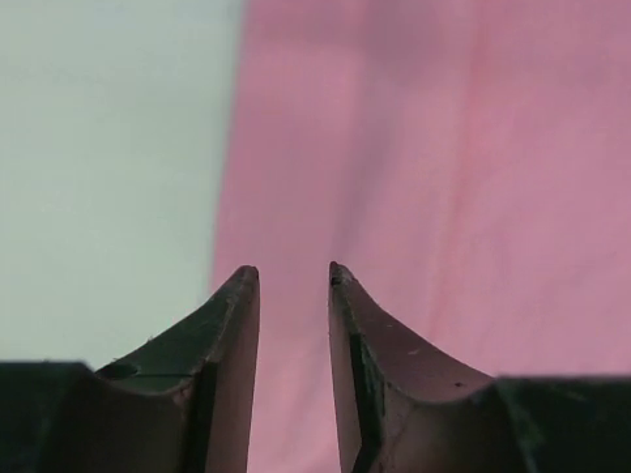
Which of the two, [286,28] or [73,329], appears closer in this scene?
[286,28]

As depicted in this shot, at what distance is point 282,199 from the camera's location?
0.26 m

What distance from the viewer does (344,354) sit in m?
0.10

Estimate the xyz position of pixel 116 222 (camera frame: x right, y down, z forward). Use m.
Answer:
(-0.121, -0.008, 0.305)

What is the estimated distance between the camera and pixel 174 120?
26.5 cm

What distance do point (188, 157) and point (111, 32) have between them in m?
0.08

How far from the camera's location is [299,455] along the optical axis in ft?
1.09

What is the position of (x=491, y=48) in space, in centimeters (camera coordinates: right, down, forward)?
(7.1, -7.6, 20.6)

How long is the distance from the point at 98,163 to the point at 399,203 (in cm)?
17.6

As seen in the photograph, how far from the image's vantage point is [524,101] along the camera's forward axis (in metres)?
0.21

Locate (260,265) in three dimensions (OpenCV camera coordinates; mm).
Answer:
(-31, 16, 283)

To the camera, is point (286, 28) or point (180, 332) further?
point (286, 28)

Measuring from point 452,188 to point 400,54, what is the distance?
64mm

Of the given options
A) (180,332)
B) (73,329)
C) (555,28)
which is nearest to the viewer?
(180,332)

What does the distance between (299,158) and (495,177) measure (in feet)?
0.30

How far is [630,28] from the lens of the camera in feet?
0.62

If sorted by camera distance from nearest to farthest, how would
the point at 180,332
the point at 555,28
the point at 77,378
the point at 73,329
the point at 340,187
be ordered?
the point at 77,378 < the point at 180,332 < the point at 555,28 < the point at 340,187 < the point at 73,329

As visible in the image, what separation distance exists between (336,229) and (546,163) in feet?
0.33

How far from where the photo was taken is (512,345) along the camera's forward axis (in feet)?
0.84

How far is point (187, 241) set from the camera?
0.963 ft

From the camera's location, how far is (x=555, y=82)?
0.671ft

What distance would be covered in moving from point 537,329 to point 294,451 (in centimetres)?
17.4

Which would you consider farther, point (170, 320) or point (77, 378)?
point (170, 320)
